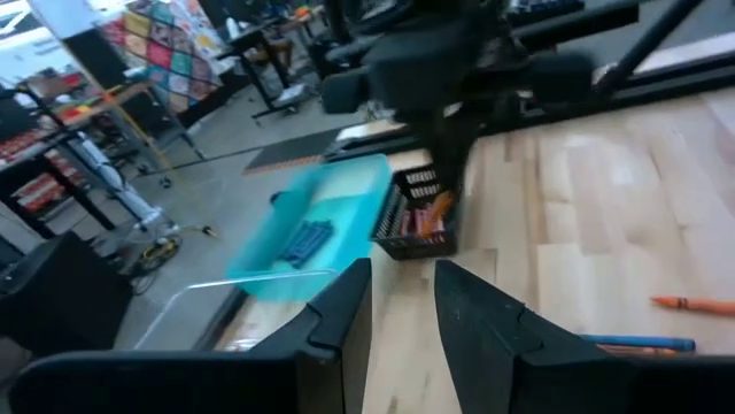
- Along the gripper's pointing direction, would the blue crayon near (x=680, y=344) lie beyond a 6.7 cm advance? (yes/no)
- yes
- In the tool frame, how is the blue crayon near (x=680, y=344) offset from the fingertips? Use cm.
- In gripper coordinates, the offset from the fingertips to the blue crayon near (x=680, y=344) is 23.0 cm to the right, 14.0 cm down and 13.8 cm forward.
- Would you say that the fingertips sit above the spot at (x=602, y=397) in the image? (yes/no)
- Yes.
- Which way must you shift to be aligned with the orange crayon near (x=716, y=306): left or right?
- Right, as far as I can tell.
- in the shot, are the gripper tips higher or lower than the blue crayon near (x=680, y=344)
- The gripper tips are higher in the shot.
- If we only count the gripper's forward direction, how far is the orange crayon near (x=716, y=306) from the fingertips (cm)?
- About 16.0 cm, forward only.
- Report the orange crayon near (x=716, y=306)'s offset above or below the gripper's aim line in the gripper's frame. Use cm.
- For the arm to point straight at the orange crayon near (x=716, y=306), its up/down shift in the gripper's frame is 12.1 cm down.
